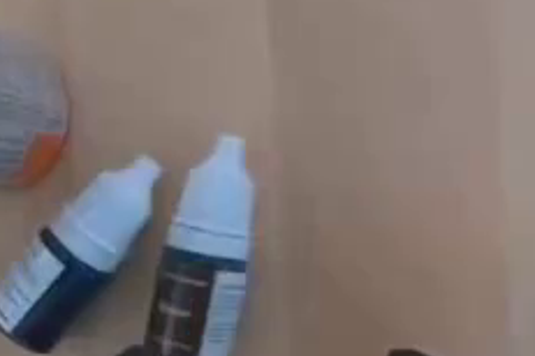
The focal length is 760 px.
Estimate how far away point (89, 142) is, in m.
0.17
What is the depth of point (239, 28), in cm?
16.6
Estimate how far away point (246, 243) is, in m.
0.16
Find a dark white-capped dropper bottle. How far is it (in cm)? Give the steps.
Position in the image: (204, 255)
Opposite edges: (168, 242), (250, 258)
Apparent size = sqrt((250 - 168)^2 + (258 - 242)^2) = 84 px
Real size: about 1.8 cm
Depth = focal length * real size / apparent size = 760 * 1.8 / 84 = 16.3 cm
